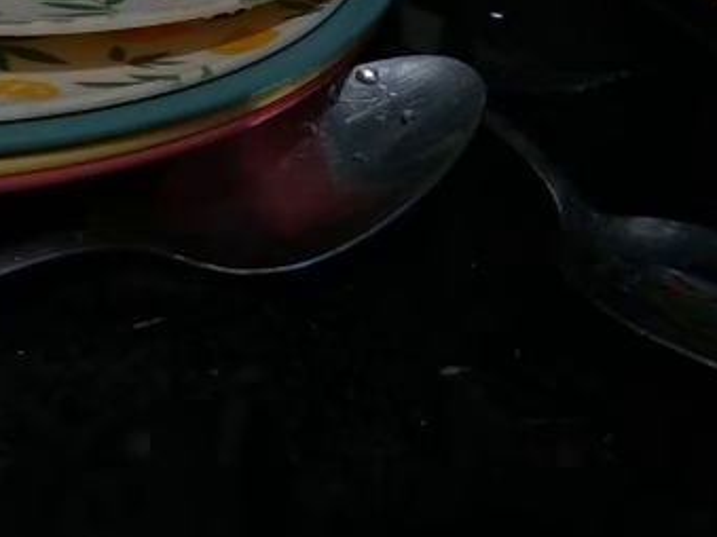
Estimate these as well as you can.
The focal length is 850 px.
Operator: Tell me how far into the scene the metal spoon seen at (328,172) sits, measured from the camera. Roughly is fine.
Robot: Around 16cm.
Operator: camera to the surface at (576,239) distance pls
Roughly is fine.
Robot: Around 17cm.
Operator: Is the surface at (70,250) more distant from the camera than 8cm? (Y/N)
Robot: Y.
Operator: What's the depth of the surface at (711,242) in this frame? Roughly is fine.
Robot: Around 17cm.
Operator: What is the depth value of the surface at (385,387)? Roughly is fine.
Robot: Around 14cm.
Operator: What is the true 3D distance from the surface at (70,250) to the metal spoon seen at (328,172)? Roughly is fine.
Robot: Around 5cm.
